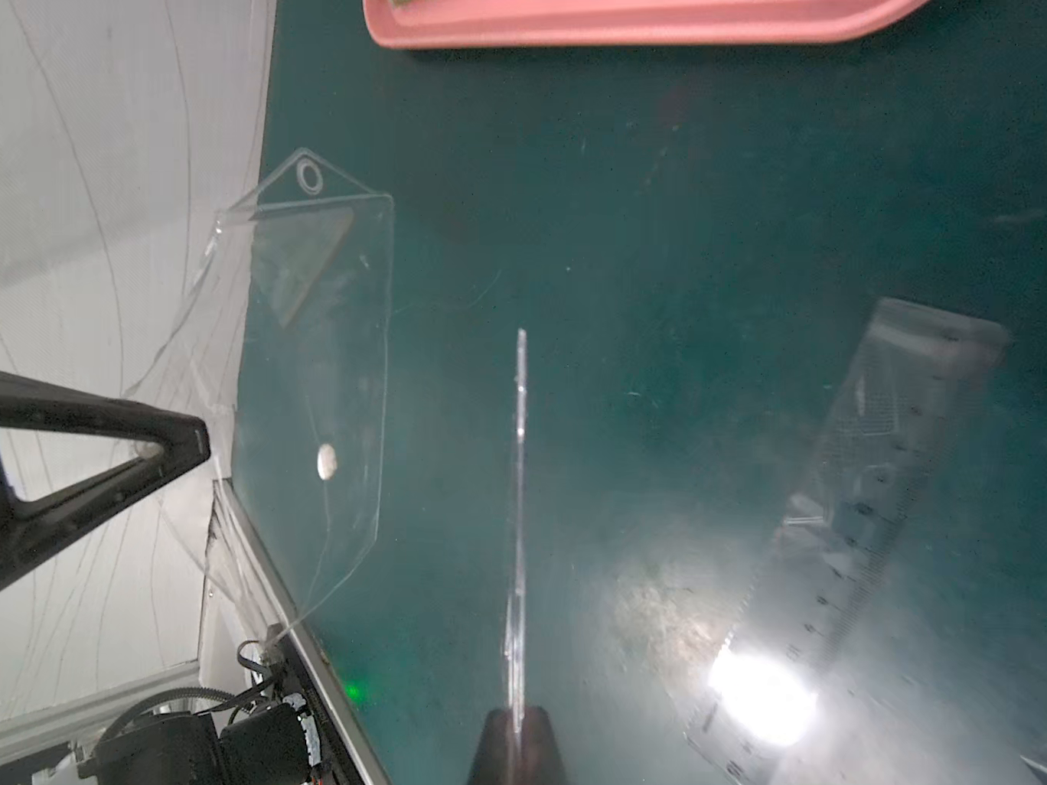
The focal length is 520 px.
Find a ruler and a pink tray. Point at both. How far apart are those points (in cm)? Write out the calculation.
Ruler: at (928, 355), depth ≈ 14.4 cm
Pink tray: at (428, 30), depth ≈ 27.2 cm
Offset in the image plane ≈ 24.2 cm
Depth offset = 27.2 - 14.4 = 12.8 cm
Straight-line distance = √(offset in the image plane² + depth offset²) = √(24.2² + 12.8²) = 27.4 cm
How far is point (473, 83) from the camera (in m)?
0.27
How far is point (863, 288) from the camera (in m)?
0.15
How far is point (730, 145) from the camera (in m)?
0.18
